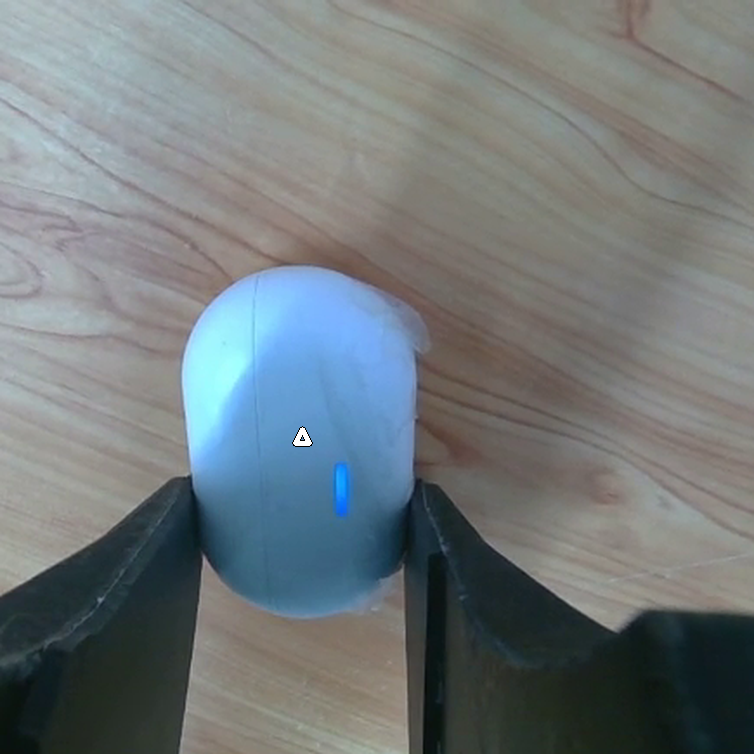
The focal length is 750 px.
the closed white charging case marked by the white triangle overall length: 6.4 cm
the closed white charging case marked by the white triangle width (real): 3.9 cm
